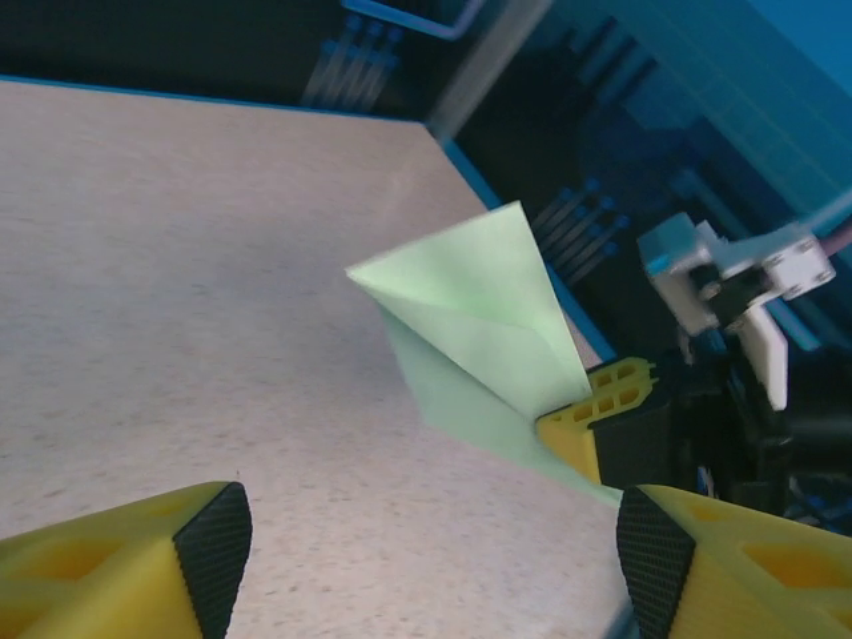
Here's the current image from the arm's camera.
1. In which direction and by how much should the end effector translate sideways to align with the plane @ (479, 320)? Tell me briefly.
2.2cm right, roughly.
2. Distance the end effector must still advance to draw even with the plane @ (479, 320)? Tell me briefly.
15.6cm or so.
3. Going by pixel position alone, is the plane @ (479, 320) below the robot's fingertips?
No.
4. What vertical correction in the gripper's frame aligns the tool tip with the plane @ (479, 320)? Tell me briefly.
It's 4.2cm down in the gripper's frame.
